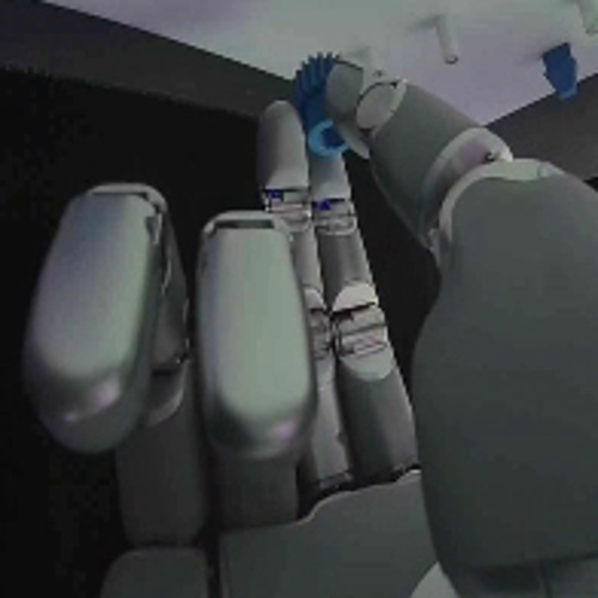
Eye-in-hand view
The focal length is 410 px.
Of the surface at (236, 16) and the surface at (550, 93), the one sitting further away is the surface at (550, 93).
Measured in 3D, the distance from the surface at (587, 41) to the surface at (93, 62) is 27 cm.
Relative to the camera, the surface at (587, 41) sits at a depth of 18 cm.
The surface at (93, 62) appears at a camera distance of 17 cm.
